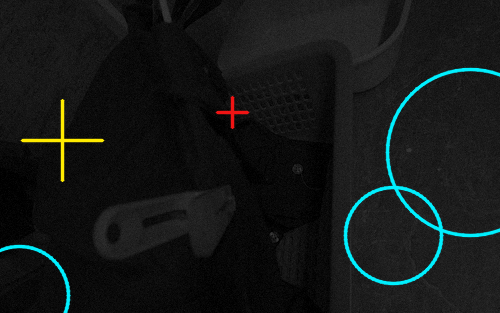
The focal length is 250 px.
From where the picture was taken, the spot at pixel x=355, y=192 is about 26.9 centimetres away.
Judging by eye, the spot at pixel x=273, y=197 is 28.2 centimetres from the camera.
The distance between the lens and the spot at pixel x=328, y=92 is 25.9 centimetres.
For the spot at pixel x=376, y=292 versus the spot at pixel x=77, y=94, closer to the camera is the spot at pixel x=376, y=292.
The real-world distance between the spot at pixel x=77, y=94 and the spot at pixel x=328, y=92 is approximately 56.0 centimetres.
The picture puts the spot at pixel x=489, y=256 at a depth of 20.4 centimetres.
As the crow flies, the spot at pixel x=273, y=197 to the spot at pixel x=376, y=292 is 12.7 centimetres.
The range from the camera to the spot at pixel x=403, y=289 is 21.8 centimetres.
